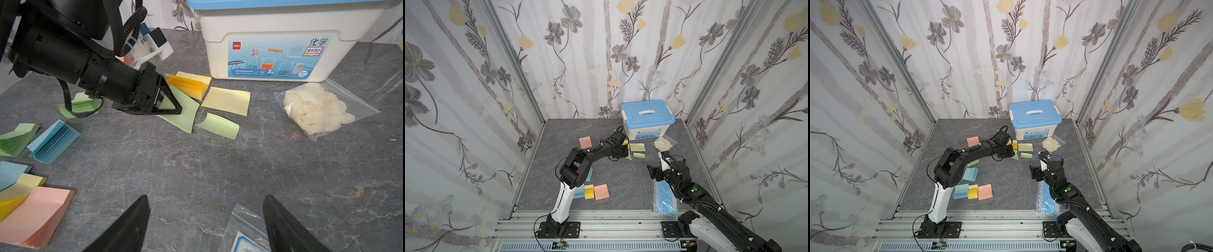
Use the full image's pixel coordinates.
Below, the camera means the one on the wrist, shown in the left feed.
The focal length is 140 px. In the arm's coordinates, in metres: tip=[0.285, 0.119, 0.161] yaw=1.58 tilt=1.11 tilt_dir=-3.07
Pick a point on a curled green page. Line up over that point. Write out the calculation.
Curled green page: pixel (218, 126)
Spot straight below the gripper: (218, 221)
Gap right in the picture: about 0.009 m
Gap up in the picture: about 0.160 m
Picture right, in the arm's axes = (cos(yaw), sin(yaw)) = (cos(1.58), sin(1.58)) = (-0.009, 1.000)
Picture up, in the arm's axes = (-sin(yaw), cos(yaw)) = (-1.000, -0.009)
Move = gap right * picture right + gap up * picture up = 0.009 * (-0.009, 1.000) + 0.160 * (-1.000, -0.009) = (-0.160, 0.008) m
New position = tip + move = (0.285, 0.119) + (-0.160, 0.008) = (0.125, 0.127) m
Length of the move = sqrt((-0.160)^2 + 0.008^2) = 0.160 m
Lined up already (within 0.02 m)? 0.160 >= 0.02, so no
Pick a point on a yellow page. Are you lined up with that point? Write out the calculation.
Yellow page: pixel (227, 100)
Spot straight below the gripper: (218, 221)
Gap right in the picture: about 0.033 m
Gap up in the picture: about 0.226 m
Picture right, in the arm's axes = (cos(yaw), sin(yaw)) = (cos(1.58), sin(1.58)) = (-0.009, 1.000)
Picture up, in the arm's axes = (-sin(yaw), cos(yaw)) = (-1.000, -0.009)
Move = gap right * picture right + gap up * picture up = 0.033 * (-0.009, 1.000) + 0.226 * (-1.000, -0.009) = (-0.226, 0.031) m
New position = tip + move = (0.285, 0.119) + (-0.226, 0.031) = (0.059, 0.150) m
Length of the move = sqrt((-0.226)^2 + 0.031^2) = 0.228 m
Lined up (within 0.02 m)? 0.228 >= 0.02, so no
